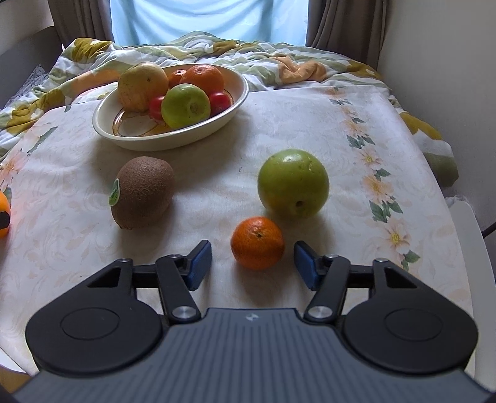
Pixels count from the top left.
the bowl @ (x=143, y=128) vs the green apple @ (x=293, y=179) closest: the green apple
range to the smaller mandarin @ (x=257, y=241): 13.8 centimetres
